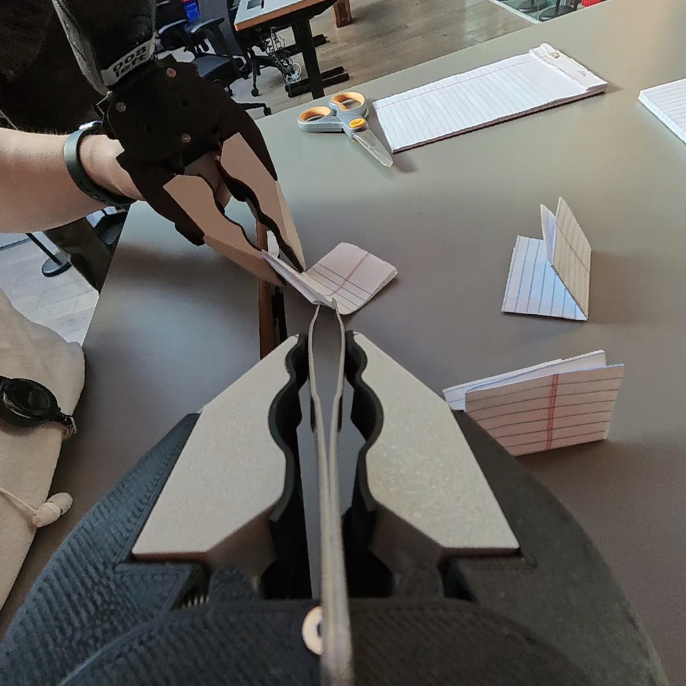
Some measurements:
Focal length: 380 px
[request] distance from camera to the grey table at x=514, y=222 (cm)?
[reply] 29.2
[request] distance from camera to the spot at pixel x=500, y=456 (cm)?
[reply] 8.1
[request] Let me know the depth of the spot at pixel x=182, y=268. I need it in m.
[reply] 0.351
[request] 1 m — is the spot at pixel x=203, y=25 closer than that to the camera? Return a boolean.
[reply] False
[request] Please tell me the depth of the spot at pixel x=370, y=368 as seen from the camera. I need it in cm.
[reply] 11.1
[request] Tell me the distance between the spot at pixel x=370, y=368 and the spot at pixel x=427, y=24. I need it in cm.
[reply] 488.4
